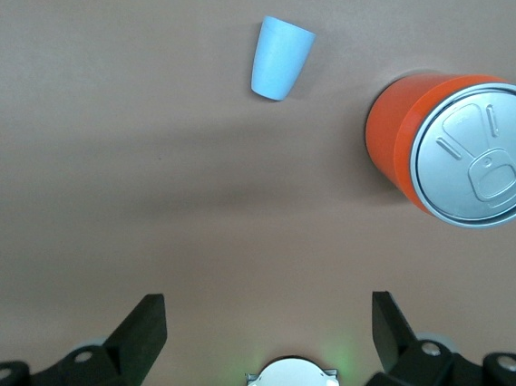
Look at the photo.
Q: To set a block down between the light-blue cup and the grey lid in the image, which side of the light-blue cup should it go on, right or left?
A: Right
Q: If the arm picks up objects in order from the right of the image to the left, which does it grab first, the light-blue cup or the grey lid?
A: The grey lid
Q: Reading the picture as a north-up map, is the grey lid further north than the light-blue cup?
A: No
